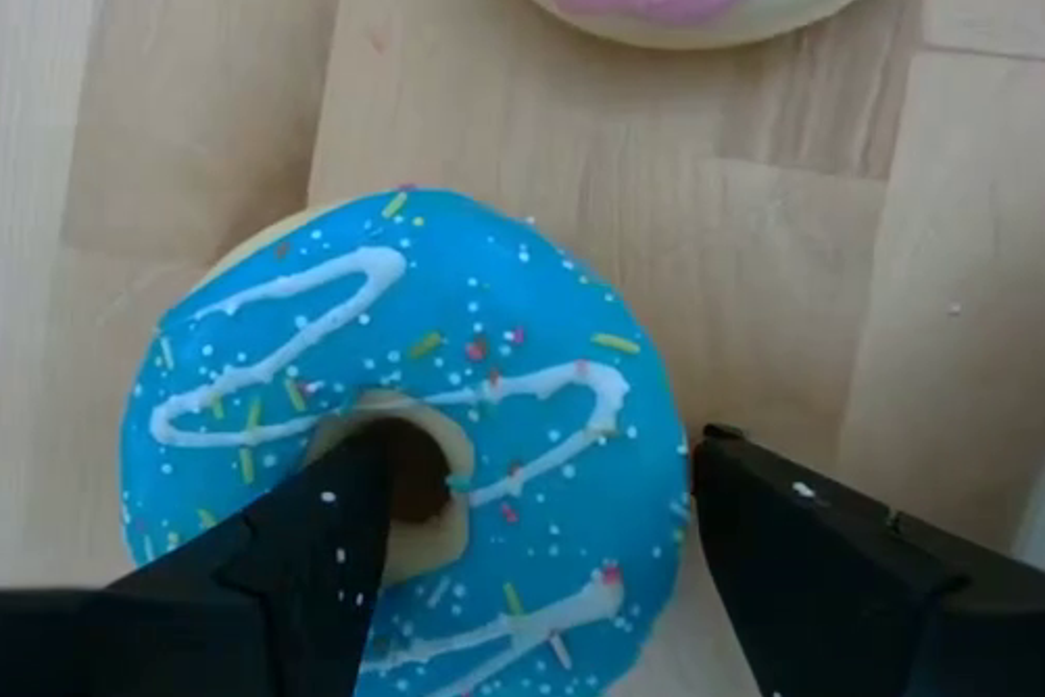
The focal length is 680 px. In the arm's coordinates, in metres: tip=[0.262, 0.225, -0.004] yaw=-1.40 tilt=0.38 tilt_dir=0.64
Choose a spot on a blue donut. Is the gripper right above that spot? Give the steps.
Blue donut: pixel (495, 355)
Going straight down, the gripper lands at: (542, 452)
Error right in the picture ≈ -0.004 m
Error up in the picture ≈ 0.016 m
Picture right, in the arm's axes = (cos(yaw), sin(yaw)) = (cos(-1.40), sin(-1.40)) = (0.170, -0.985)
Picture up, in the arm's axes = (-sin(yaw), cos(yaw)) = (0.985, 0.170)
Move = error right × picture right + error up × picture up = -0.004 × (0.170, -0.985) + 0.016 × (0.985, 0.170) = (0.015, 0.007) m
Target = tip + move = (0.262, 0.225) + (0.015, 0.007) = (0.277, 0.232) m
Length of the move = √(0.015² + 0.007²) = 0.017 m
Lined up (within 0.02 m)? 0.017 < 0.02, so yes
